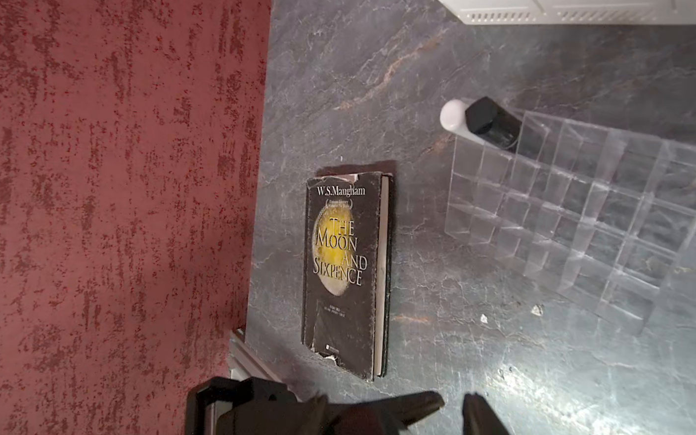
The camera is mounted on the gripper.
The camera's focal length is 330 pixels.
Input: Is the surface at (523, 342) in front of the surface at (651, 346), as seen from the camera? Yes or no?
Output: no
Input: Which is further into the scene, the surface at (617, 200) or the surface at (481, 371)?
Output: the surface at (481, 371)
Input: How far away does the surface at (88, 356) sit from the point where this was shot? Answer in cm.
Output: 57 cm
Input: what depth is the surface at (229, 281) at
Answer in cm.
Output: 69 cm
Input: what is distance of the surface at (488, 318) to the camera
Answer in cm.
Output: 28 cm
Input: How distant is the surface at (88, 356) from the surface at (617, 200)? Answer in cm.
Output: 72 cm
